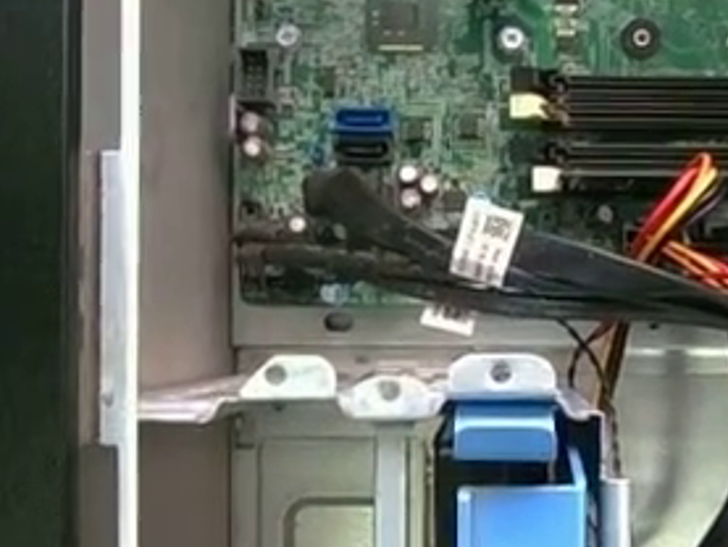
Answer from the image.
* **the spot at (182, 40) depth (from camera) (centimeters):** 26.9
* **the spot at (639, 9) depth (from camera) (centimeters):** 30.6
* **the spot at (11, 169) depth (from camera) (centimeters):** 16.0
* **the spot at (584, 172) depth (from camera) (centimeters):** 27.9
